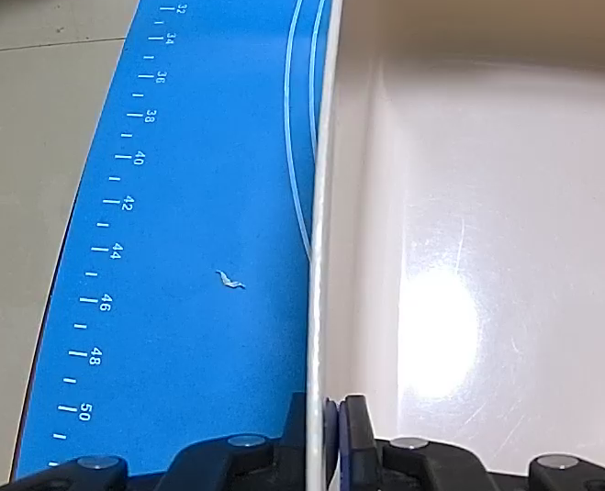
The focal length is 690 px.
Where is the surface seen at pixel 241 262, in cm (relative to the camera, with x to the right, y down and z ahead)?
(-2.1, 0.6, 24.1)

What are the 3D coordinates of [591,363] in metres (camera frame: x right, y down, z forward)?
(0.098, 0.040, 0.216)

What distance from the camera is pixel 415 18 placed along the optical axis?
0.253 metres

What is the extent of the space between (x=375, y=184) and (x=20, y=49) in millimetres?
816

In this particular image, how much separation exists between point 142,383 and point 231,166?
0.088 meters

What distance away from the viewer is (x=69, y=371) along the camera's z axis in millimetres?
226

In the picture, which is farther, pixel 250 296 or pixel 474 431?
pixel 250 296

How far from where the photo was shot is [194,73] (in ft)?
0.912

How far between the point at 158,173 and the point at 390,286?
0.322ft

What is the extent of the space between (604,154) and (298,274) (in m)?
0.130

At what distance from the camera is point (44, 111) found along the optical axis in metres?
0.840

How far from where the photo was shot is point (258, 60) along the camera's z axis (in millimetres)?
279

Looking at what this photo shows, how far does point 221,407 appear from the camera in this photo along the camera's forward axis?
0.220m

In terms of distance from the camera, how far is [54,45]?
2.919 ft

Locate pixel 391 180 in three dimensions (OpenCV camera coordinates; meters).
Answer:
(0.032, -0.024, 0.248)

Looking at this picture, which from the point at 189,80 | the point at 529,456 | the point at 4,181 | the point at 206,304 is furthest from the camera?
the point at 4,181

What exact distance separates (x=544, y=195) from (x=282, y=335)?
110 millimetres

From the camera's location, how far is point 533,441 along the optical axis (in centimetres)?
20.7

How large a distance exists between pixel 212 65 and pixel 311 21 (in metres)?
0.048

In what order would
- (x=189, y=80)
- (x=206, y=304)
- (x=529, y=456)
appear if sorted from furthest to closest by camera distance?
(x=189, y=80) → (x=206, y=304) → (x=529, y=456)

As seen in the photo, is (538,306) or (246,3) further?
(246,3)

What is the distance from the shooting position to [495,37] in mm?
261

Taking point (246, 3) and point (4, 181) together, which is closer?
point (246, 3)
